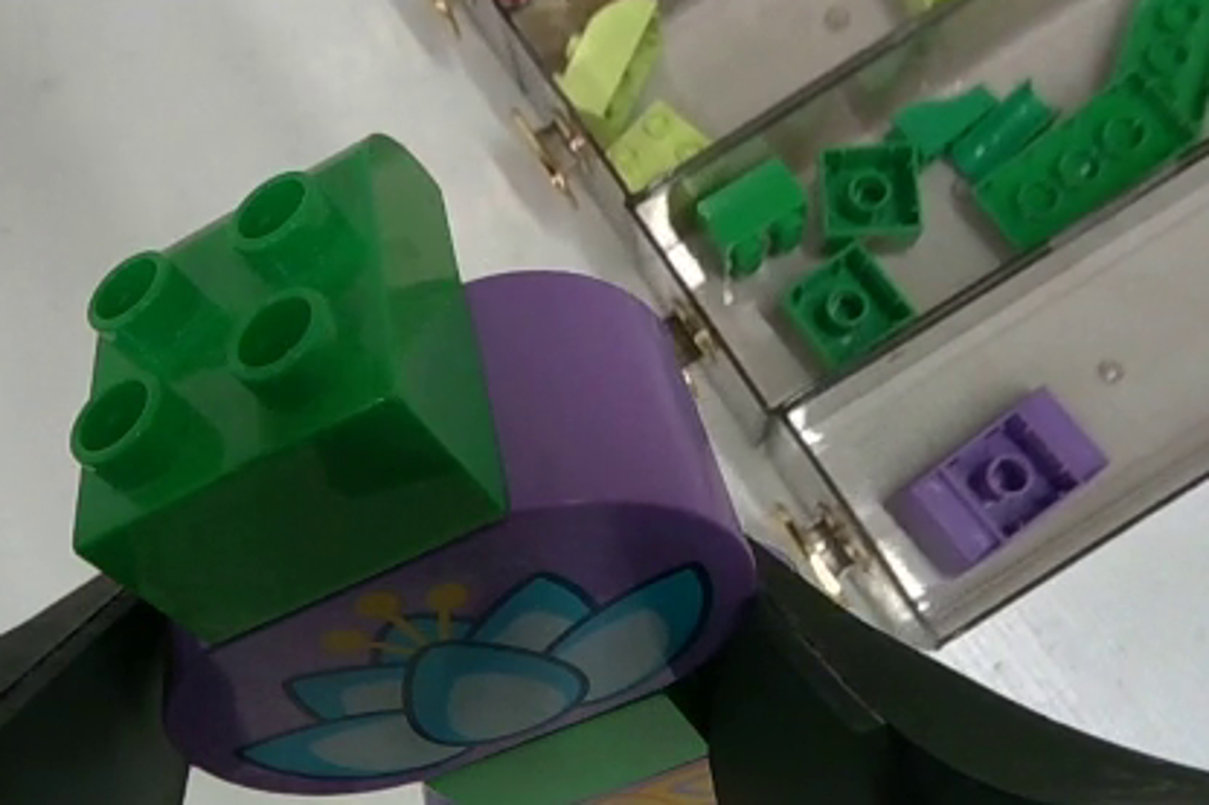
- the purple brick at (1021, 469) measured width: 31 mm
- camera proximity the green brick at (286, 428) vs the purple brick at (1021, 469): the green brick
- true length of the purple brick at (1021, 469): 62 mm
